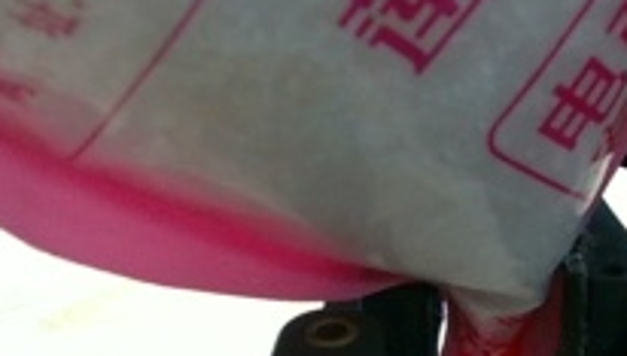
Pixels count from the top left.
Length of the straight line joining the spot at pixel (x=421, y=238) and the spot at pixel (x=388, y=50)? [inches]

0.9 inches

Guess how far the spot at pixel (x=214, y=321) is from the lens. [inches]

8.0 inches

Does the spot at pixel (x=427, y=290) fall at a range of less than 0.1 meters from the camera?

yep

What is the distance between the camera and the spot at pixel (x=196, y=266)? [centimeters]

8.3 centimeters

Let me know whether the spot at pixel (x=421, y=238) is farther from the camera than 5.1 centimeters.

yep

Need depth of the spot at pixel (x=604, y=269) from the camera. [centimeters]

7.4 centimeters

